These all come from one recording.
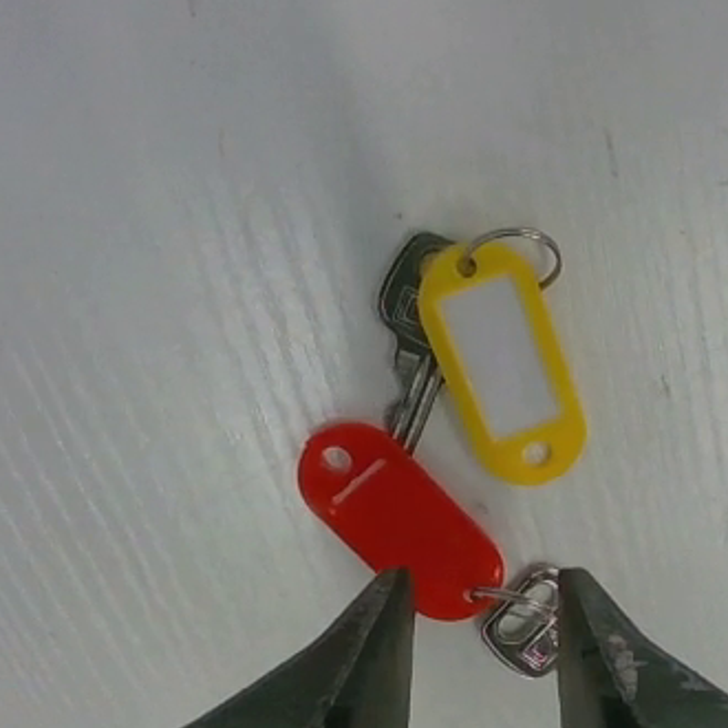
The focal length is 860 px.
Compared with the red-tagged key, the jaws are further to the right in the image.
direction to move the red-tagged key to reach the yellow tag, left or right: right
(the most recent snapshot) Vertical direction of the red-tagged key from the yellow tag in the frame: down
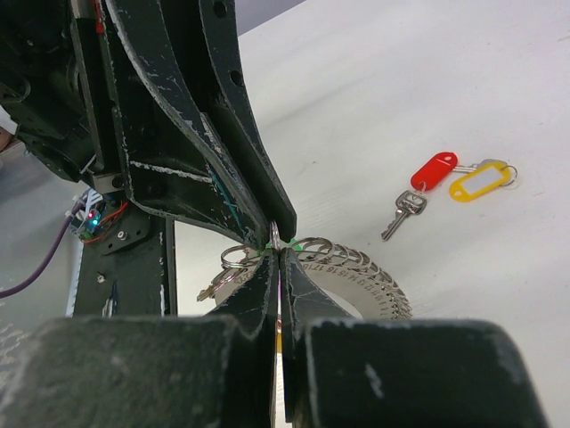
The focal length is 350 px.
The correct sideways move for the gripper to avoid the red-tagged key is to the left.
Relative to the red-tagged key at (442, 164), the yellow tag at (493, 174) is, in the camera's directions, 1.3 inches to the right, 0.4 inches down and 0.9 inches back.
